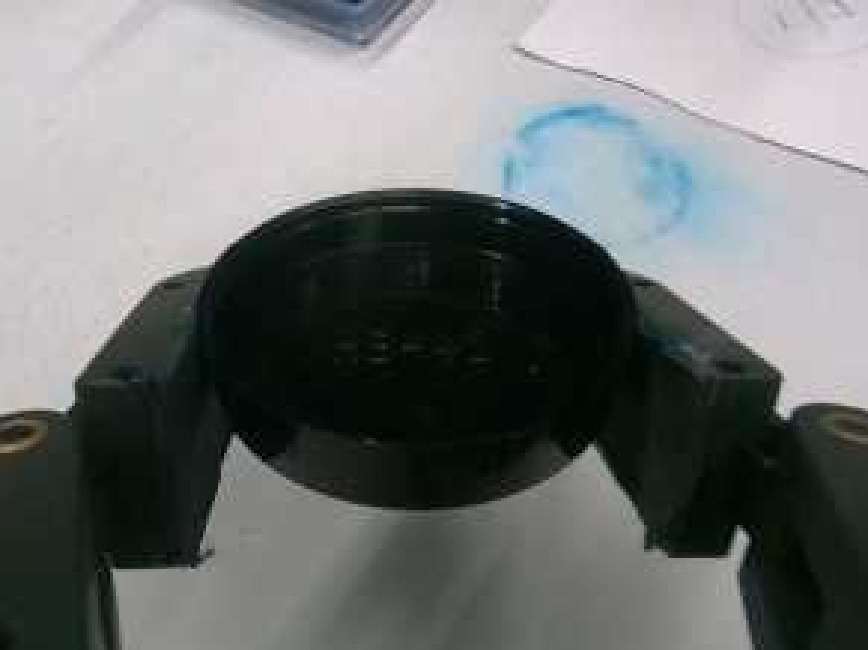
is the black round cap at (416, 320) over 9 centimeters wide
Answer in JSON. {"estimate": false}
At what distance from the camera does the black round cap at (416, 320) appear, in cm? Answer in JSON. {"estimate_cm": 10.5}
